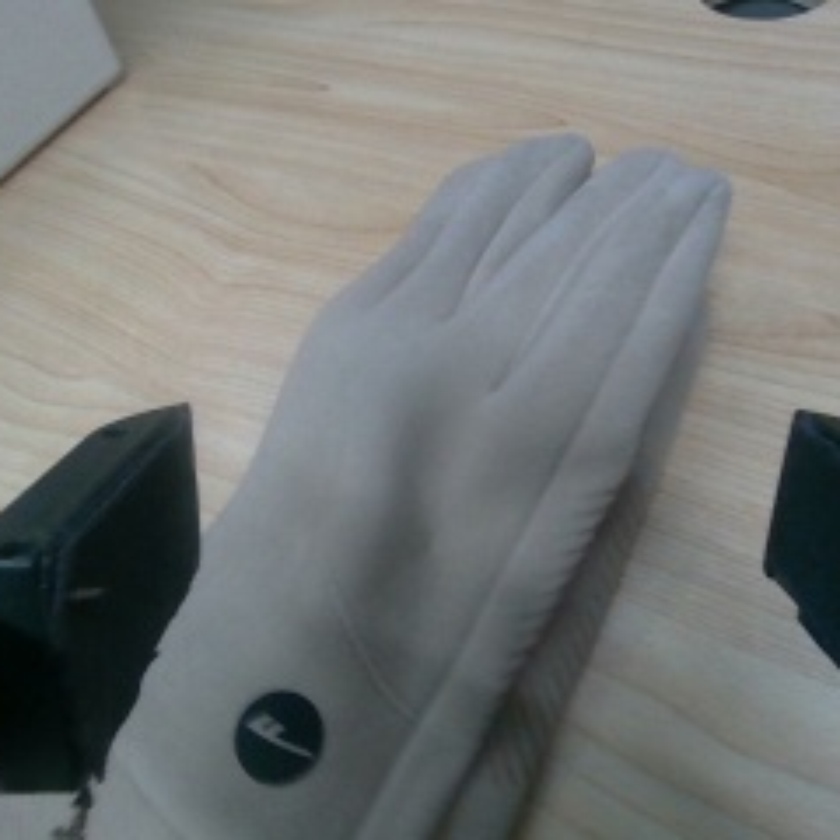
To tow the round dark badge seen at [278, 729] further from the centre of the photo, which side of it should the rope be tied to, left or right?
left
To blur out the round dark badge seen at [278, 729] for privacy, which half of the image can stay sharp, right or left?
right
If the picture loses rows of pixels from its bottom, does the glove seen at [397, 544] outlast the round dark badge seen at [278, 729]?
yes
